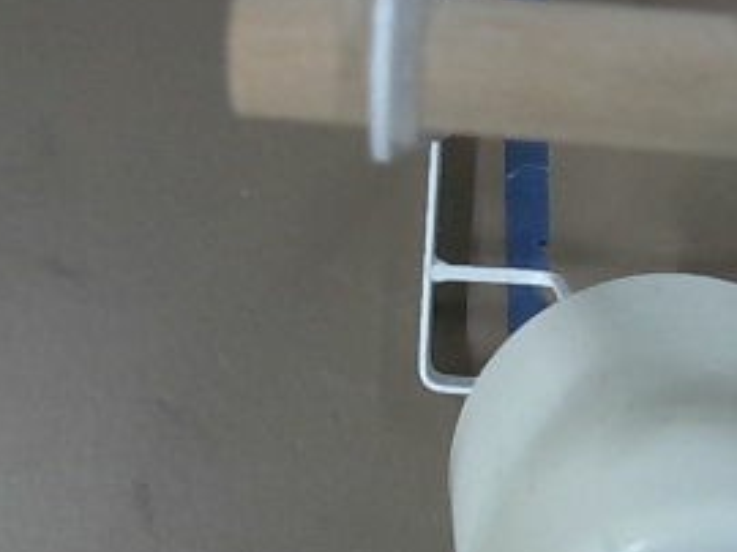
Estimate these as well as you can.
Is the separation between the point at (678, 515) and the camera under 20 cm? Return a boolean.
True
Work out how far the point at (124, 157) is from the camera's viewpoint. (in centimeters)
30.4 cm
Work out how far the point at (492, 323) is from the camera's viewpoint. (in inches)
11.7 in
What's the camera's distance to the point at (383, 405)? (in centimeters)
30.3 cm
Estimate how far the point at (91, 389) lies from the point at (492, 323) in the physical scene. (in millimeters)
96 mm
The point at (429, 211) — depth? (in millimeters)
287 mm
